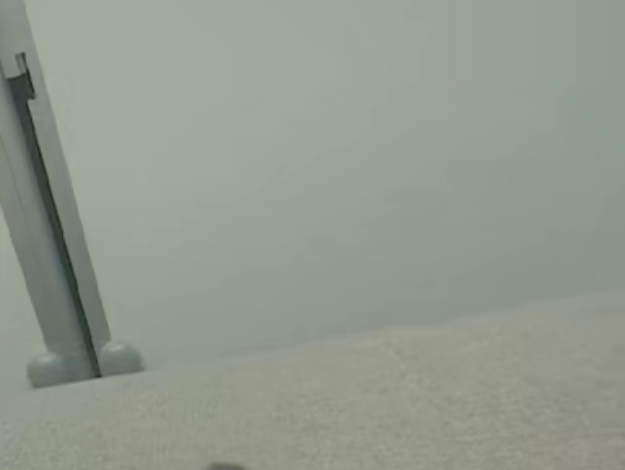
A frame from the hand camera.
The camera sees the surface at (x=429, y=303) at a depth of 771 millimeters.
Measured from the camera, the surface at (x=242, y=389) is 393 millimeters away.
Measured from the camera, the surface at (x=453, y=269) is 763 millimeters away.
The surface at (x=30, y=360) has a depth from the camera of 749 millimeters.
